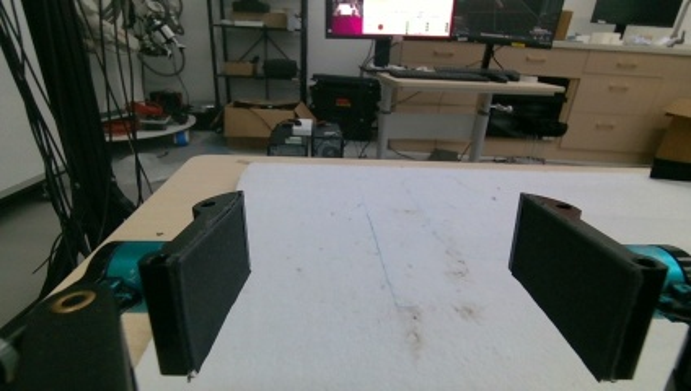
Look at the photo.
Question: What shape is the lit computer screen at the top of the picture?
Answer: Rectangular

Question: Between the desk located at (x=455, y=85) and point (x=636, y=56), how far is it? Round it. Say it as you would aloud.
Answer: one hundred ninety-four centimetres

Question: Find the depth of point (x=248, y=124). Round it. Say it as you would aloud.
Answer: two hundred fifty-one centimetres

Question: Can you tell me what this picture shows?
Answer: Two black gripper fingers are held open over a table with a smudged white covering, in a lab-like room with monitors, shelves, drawers and boxes in the background.

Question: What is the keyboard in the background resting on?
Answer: A small light-topped table

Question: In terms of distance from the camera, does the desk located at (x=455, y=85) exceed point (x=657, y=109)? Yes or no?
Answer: no

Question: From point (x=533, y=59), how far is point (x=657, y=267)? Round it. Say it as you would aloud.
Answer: two hundred ninety-three centimetres

